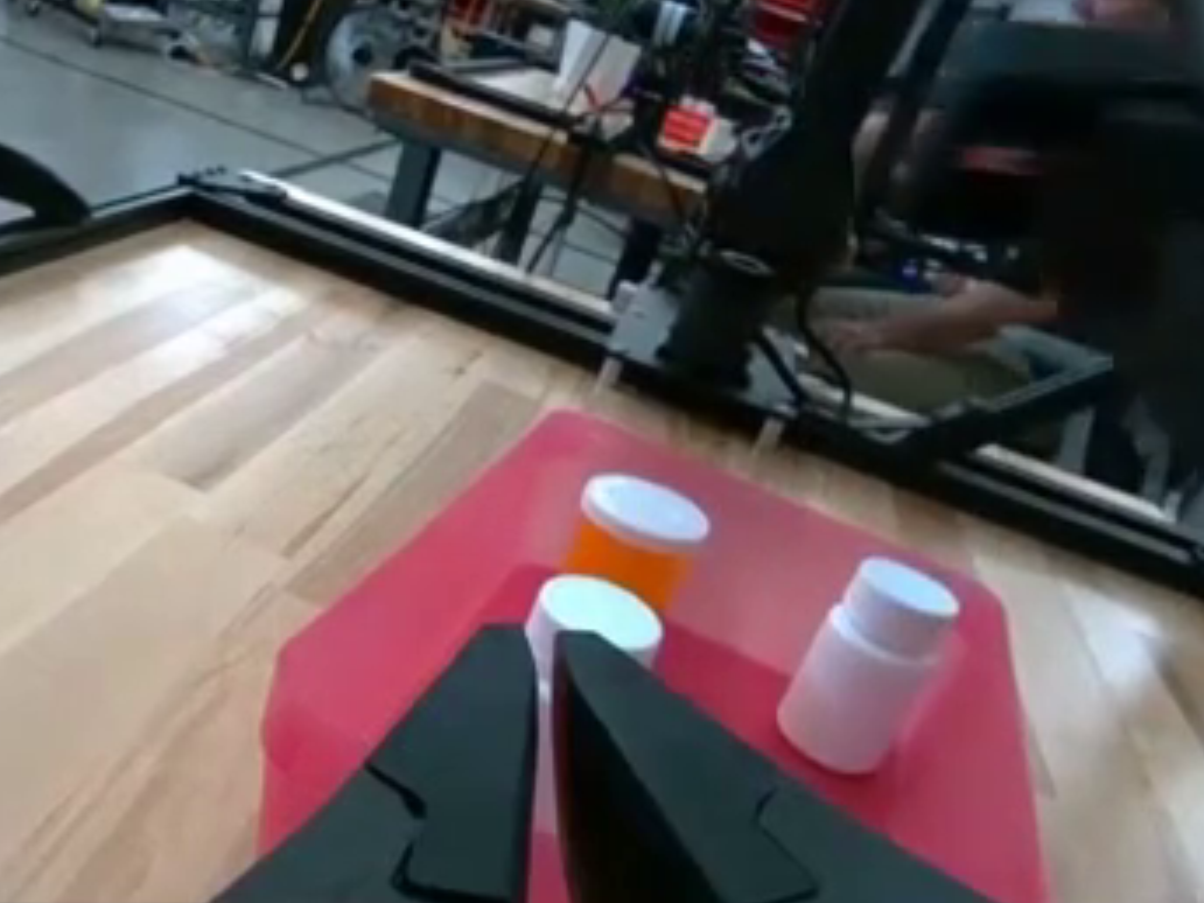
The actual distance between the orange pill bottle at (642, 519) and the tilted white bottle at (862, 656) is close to 89 millimetres.
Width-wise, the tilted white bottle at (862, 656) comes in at 40 millimetres.
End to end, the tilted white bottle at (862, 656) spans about 77 millimetres.
